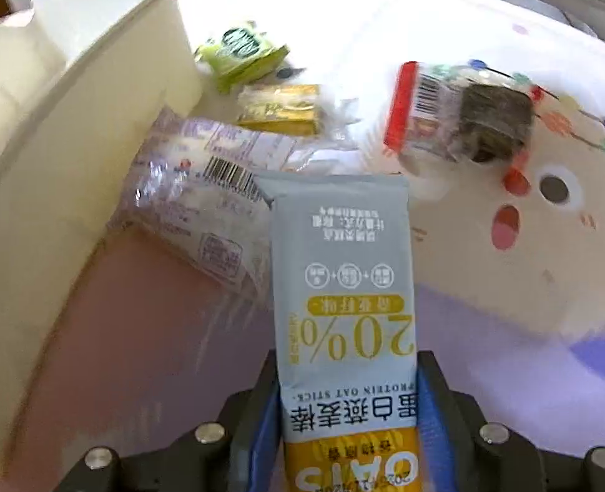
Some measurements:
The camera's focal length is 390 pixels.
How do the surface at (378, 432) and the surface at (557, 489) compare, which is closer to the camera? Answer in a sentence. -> Of the surface at (378, 432) and the surface at (557, 489), nearest the camera position is the surface at (557, 489).
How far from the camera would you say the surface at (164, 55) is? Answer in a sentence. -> In this image, the depth of the surface at (164, 55) is roughly 6.9 in.
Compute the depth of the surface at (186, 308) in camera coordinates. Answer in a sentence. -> The range from the camera to the surface at (186, 308) is 6.8 in.
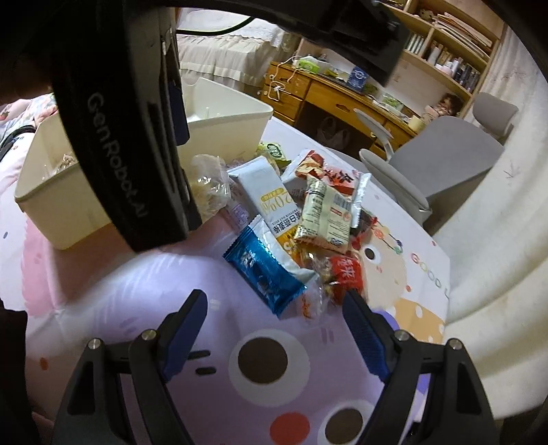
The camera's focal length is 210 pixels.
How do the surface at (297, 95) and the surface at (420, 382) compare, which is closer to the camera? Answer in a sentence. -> Of the surface at (297, 95) and the surface at (420, 382), nearest the camera position is the surface at (420, 382).
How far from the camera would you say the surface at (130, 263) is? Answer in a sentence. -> In this image, the depth of the surface at (130, 263) is roughly 6.3 in.
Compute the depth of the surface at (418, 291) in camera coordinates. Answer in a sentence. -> The range from the camera to the surface at (418, 291) is 9.5 in.
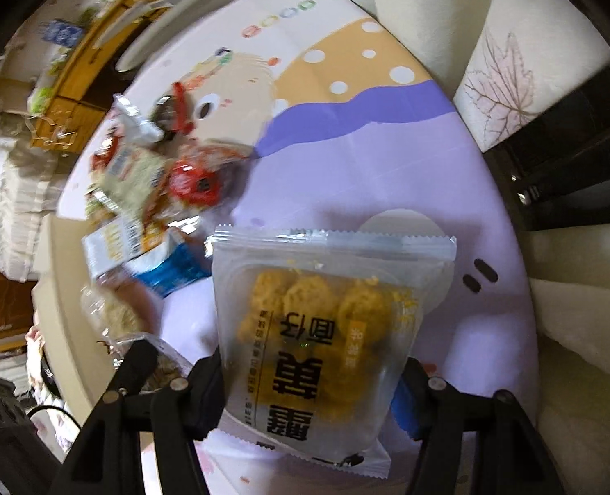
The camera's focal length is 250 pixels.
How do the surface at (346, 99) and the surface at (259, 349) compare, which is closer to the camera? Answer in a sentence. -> Of the surface at (346, 99) and the surface at (259, 349), nearest the camera position is the surface at (259, 349).
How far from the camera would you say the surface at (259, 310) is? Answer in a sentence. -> In this image, the depth of the surface at (259, 310) is roughly 3.4 in.
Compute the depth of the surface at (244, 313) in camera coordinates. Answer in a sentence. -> The range from the camera to the surface at (244, 313) is 3.5 in.
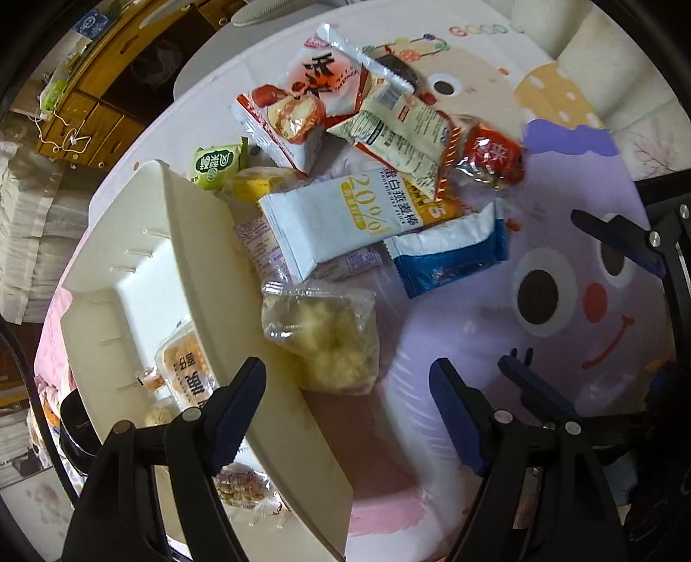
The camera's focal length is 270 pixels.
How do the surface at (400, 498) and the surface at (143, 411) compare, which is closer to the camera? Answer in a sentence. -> Of the surface at (400, 498) and the surface at (143, 411), nearest the camera position is the surface at (400, 498).
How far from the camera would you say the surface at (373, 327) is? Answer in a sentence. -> In this image, the depth of the surface at (373, 327) is roughly 6.0 in.
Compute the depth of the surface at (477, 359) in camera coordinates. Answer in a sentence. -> The range from the camera to the surface at (477, 359) is 6.8 in.
